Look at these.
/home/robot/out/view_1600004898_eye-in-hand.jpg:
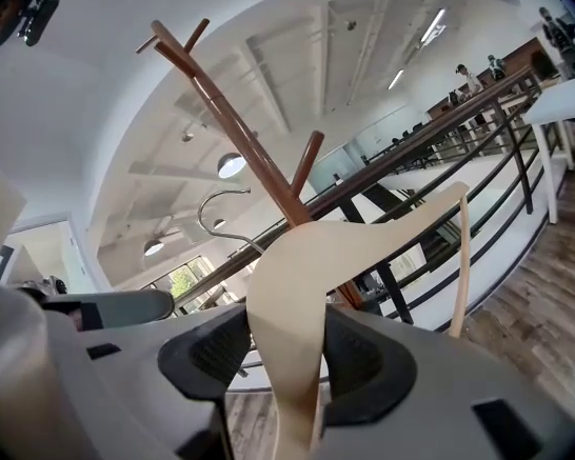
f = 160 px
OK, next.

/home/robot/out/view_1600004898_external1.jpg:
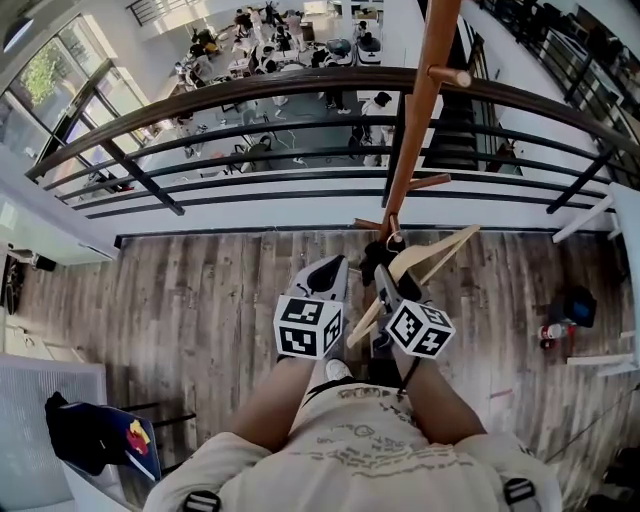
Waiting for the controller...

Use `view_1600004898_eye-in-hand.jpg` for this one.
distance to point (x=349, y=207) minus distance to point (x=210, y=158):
-3.32 metres
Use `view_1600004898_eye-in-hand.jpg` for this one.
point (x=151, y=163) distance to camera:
2.56 metres
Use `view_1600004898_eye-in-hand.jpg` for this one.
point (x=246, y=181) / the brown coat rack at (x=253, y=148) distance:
6.32 metres
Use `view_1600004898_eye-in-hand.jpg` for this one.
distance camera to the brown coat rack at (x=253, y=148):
0.21 metres
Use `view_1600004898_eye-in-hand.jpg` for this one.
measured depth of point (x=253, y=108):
3.45 metres
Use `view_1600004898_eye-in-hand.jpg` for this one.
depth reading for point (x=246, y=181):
6.06 metres
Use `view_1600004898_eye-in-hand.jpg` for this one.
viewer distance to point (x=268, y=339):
0.09 metres
